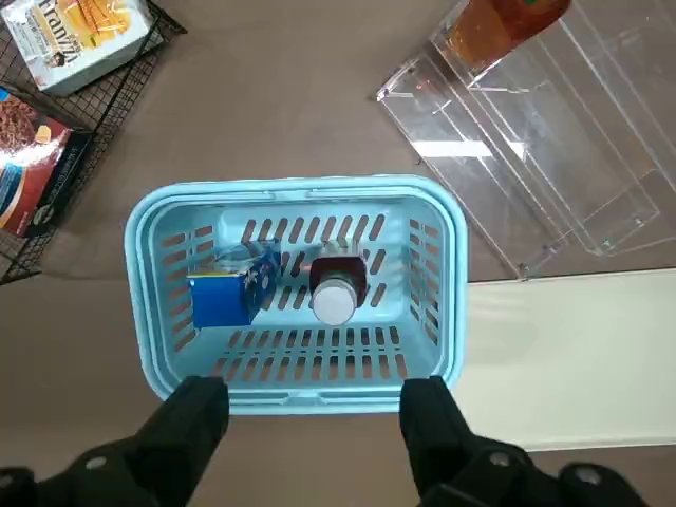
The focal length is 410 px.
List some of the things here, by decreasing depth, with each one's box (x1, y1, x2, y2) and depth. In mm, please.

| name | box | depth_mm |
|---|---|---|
| black wire basket | [0, 1, 186, 285] | 526 |
| clear acrylic container | [377, 0, 676, 277] | 526 |
| light blue plastic basket | [125, 175, 468, 414] | 516 |
| red food box | [0, 86, 92, 237] | 485 |
| white food box | [0, 0, 152, 96] | 475 |
| blue box | [187, 241, 281, 328] | 388 |
| dark bottle with white cap | [309, 241, 368, 326] | 386 |
| amber bottle | [447, 0, 570, 73] | 349 |

